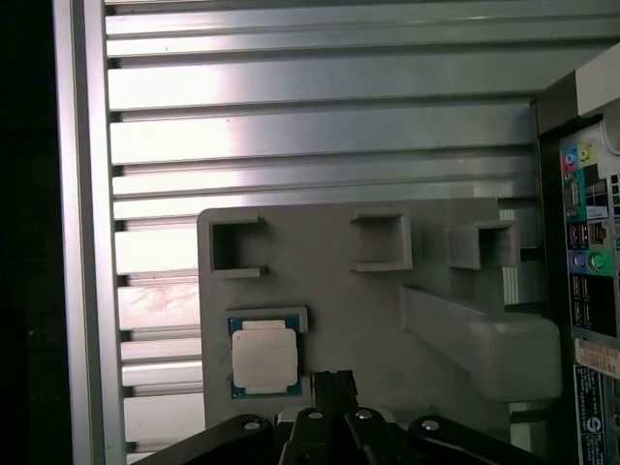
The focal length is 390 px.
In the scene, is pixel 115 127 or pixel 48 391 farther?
pixel 48 391

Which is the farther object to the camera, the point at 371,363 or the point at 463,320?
the point at 371,363

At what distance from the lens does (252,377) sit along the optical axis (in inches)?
10.00

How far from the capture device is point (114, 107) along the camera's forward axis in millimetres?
278

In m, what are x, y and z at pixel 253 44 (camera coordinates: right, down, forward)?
(-0.041, -0.143, 0.281)

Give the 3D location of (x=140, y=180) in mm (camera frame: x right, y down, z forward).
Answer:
(-122, -42, 278)

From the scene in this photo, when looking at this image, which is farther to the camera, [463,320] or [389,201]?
[389,201]

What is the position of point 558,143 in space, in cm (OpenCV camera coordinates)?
(17.6, -6.6, 26.8)

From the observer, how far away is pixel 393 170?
0.28 metres

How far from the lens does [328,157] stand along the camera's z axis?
0.926 ft

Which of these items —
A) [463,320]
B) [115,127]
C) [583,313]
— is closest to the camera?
[463,320]

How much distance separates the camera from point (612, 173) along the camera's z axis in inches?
8.91

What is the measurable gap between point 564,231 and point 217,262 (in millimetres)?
239

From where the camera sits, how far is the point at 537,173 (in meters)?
0.27

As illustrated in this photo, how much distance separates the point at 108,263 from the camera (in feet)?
0.90

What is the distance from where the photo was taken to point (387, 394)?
0.27 metres

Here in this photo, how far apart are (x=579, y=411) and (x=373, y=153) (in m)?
0.23

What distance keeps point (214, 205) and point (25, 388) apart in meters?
1.19

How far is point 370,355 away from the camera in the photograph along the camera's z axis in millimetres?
272

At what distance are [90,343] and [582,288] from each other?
1.126 feet

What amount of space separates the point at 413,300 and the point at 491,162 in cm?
12.4

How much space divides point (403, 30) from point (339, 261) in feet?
0.59

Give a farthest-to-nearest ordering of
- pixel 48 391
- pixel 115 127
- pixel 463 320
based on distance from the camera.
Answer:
pixel 48 391
pixel 115 127
pixel 463 320
